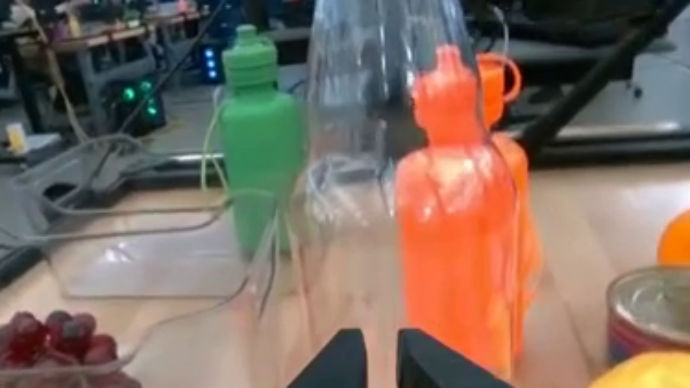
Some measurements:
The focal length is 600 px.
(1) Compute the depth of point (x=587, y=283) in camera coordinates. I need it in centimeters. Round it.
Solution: 46
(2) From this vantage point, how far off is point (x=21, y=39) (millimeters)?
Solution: 4142
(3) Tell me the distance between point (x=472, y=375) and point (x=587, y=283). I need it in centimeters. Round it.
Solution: 41
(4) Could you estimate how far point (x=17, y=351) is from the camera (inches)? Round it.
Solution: 13
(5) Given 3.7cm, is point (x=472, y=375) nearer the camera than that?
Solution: no
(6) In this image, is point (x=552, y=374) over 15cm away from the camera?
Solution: yes
